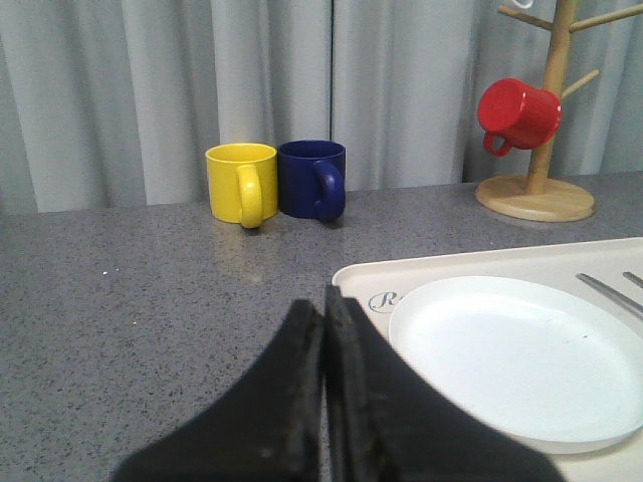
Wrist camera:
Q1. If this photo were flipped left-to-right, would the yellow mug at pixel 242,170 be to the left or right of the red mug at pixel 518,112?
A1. right

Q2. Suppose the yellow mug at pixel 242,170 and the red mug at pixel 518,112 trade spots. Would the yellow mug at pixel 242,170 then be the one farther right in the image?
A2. yes

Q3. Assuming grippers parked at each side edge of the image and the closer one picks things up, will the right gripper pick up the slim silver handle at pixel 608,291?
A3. yes

